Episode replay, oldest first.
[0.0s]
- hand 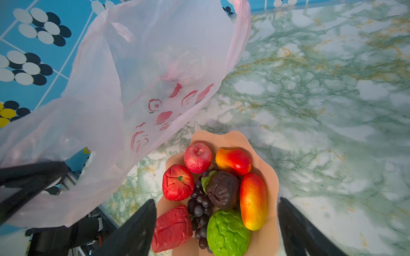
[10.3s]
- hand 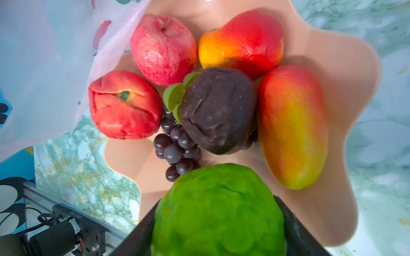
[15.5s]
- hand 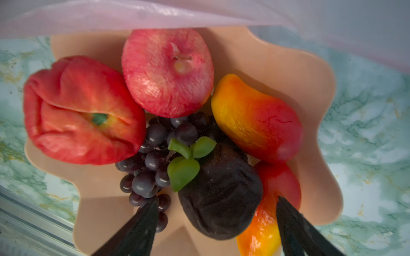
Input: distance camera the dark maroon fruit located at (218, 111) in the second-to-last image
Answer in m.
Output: roughly 0.086 metres
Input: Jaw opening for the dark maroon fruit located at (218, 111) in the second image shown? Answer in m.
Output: roughly 0.048 metres
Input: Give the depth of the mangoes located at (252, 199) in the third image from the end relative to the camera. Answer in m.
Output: roughly 0.226 metres
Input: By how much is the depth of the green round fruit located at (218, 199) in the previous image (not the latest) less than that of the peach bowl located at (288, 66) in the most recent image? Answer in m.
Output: 0.034 metres
